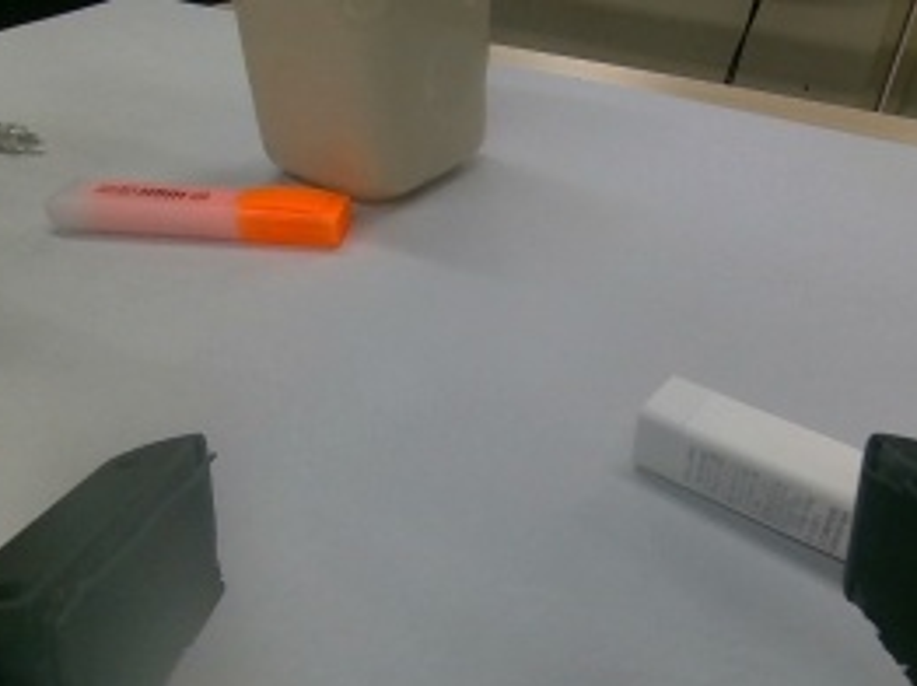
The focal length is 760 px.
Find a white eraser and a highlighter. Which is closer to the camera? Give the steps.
White eraser: at (782, 474), depth ~ 17.2 cm
Highlighter: at (260, 215), depth ~ 28.7 cm
Comparison: 17.2 < 28.7
Answer: white eraser
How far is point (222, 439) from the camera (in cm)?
21.2
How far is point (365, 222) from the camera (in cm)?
30.5
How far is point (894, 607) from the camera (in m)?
0.088
